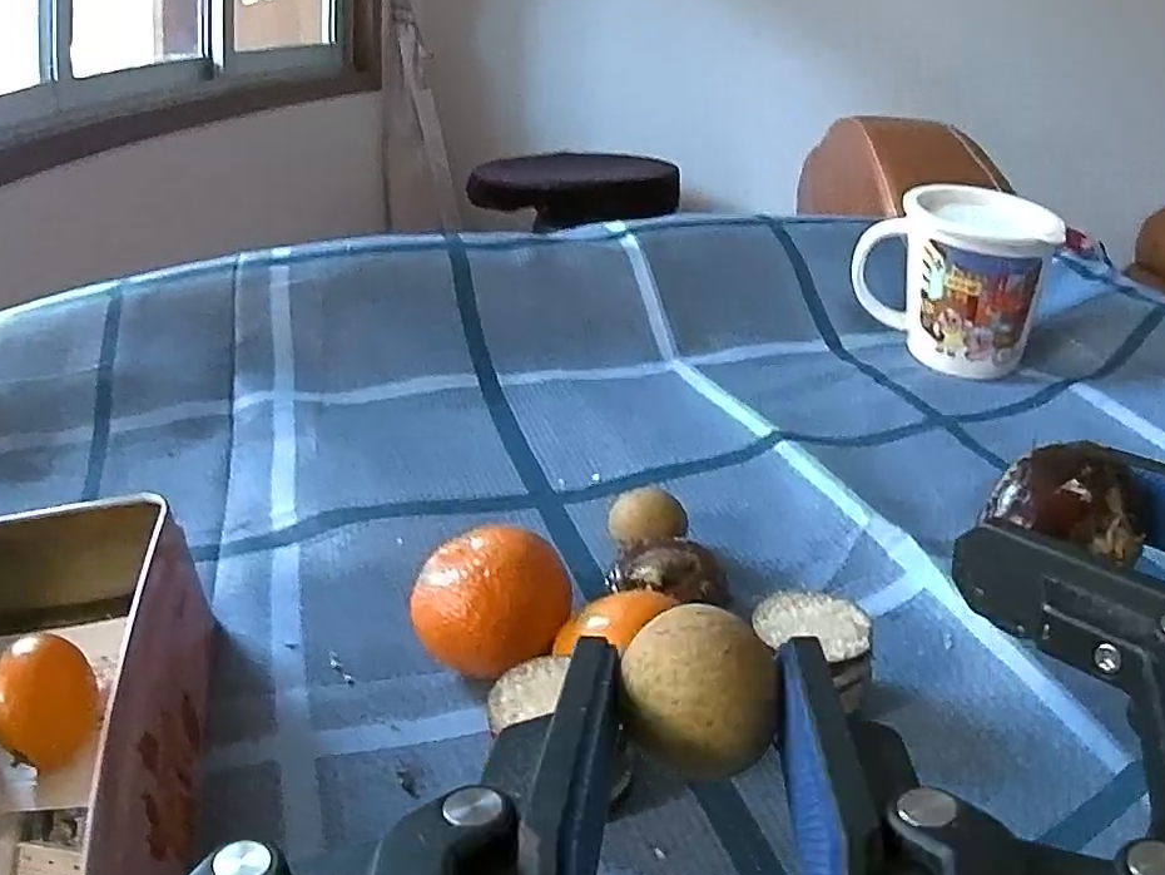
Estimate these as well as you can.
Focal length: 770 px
Someone faces the lens and wants the small round tan fruit @ (698,680). Starting from the cartoon-printed mug, which way should they reach, their right or left? -> right
Flicking between left and right images of a stereo camera here, which would appear to jump less: the cartoon-printed mug or the small round tan fruit @ (698,680)? -> the cartoon-printed mug
Sweeping the cartoon-printed mug away from the small round tan fruit @ (698,680) means moving it which way in the image, right or left? -> right
Would someone be mistaken to describe the small round tan fruit @ (698,680) as smaller than the cartoon-printed mug? -> no
With view-space z negative in front of the camera, would the small round tan fruit @ (698,680) or the cartoon-printed mug have a z of greater magnitude? Answer the cartoon-printed mug or the small round tan fruit @ (698,680). -> the cartoon-printed mug
